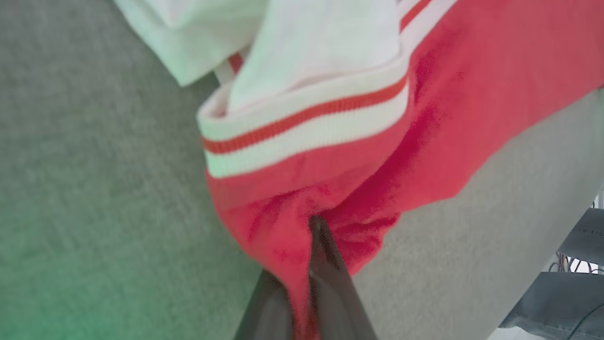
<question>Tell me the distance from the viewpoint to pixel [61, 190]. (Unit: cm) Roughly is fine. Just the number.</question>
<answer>7</answer>
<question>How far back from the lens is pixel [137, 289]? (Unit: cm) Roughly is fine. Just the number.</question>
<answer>8</answer>
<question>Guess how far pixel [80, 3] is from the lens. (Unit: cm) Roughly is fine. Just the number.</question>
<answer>7</answer>
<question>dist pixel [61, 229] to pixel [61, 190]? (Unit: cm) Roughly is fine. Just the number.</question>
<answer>1</answer>
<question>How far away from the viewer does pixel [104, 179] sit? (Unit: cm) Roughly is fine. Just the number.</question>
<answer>7</answer>
